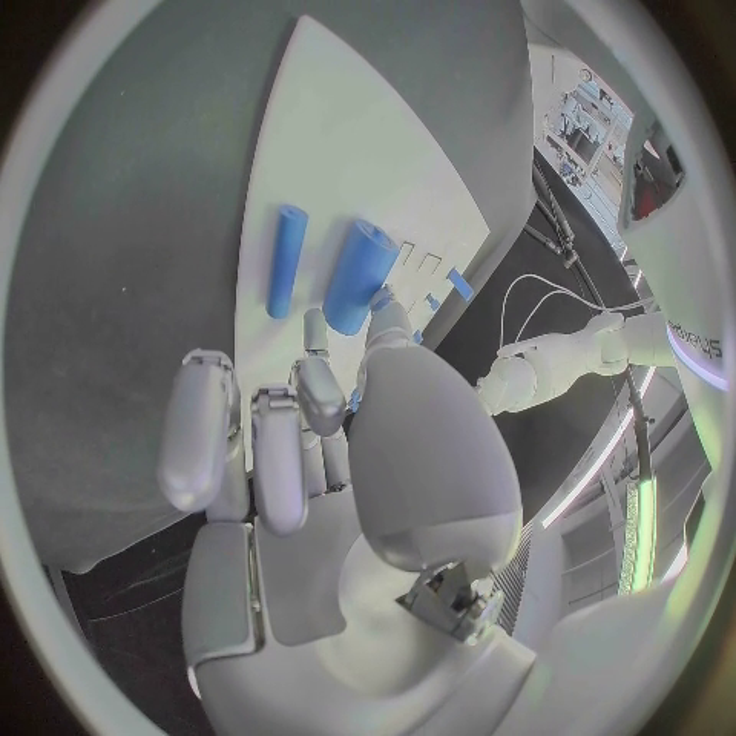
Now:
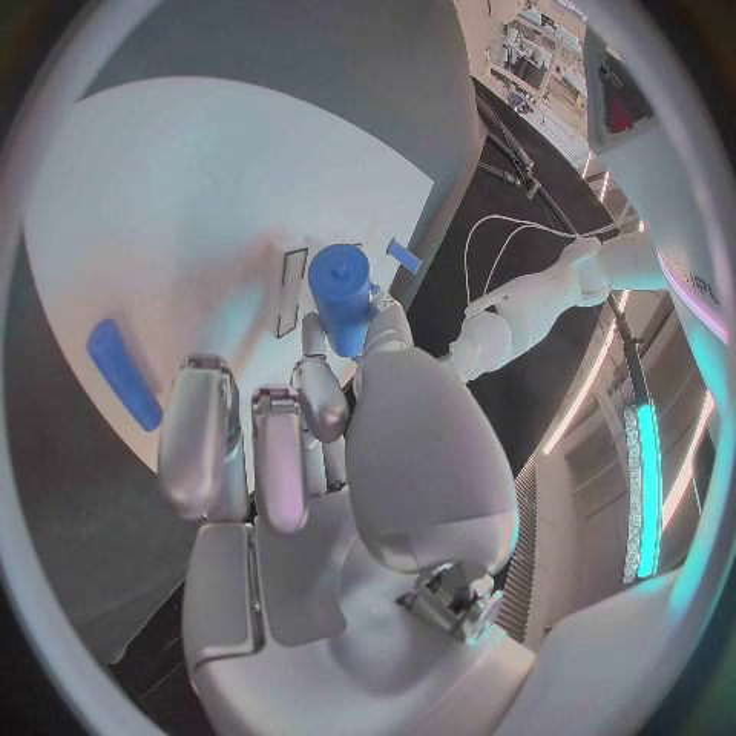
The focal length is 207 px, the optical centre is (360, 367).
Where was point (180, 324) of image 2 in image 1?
[328, 246]
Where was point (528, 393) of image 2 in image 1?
[538, 455]
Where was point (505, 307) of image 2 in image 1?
[533, 356]
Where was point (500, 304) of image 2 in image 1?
[529, 353]
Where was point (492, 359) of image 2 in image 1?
[516, 399]
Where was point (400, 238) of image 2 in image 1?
[459, 268]
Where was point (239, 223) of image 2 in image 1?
[387, 202]
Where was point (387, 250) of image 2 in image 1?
[447, 275]
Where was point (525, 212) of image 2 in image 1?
[560, 279]
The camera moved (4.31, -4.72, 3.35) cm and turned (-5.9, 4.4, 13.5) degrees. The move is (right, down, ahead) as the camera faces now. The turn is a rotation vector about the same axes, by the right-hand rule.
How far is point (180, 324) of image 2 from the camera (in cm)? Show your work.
Match in image 1: (328, 246)
Lens distortion: too large to triangulate
Depth by eye ≈ 7.6 cm
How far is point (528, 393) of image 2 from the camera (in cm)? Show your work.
Match in image 1: (538, 455)
Lens distortion: too large to triangulate
Depth by eye ≈ 90.0 cm
